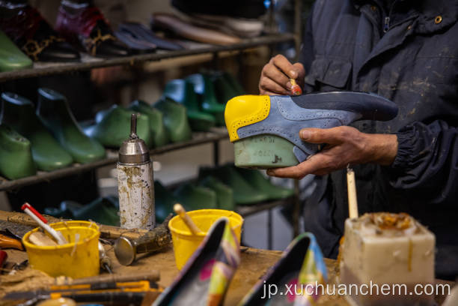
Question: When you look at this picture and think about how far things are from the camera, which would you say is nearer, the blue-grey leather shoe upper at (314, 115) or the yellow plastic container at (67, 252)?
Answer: the yellow plastic container

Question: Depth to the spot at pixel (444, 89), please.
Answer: ~1.55 metres

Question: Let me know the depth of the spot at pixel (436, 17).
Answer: ~1.58 metres

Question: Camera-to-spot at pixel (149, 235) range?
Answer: ~1.35 metres

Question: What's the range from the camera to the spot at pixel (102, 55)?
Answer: ~2.05 metres

